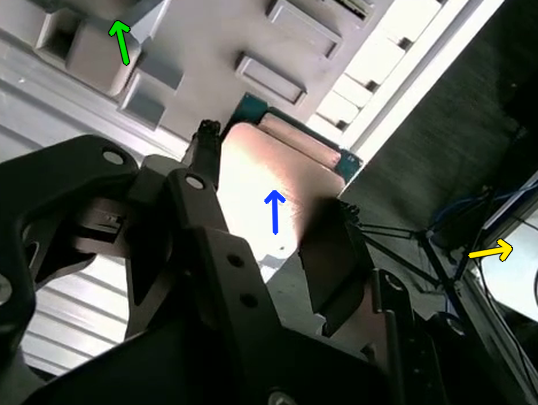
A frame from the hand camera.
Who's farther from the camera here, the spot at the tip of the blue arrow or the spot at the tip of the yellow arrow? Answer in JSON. {"estimate": "spot at the tip of the yellow arrow"}
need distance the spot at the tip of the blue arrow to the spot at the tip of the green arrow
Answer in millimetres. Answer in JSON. {"estimate_mm": 143}
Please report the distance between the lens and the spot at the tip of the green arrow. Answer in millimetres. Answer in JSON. {"estimate_mm": 229}
